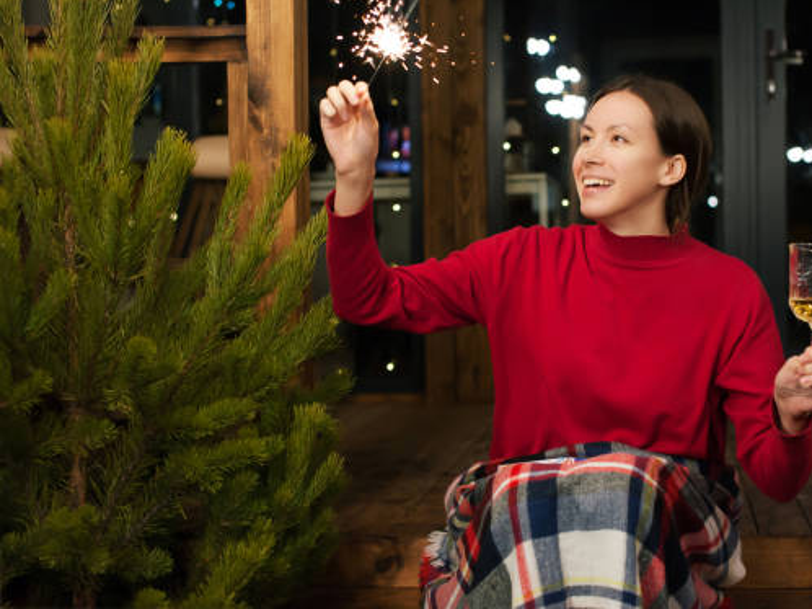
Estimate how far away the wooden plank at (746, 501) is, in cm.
201.6
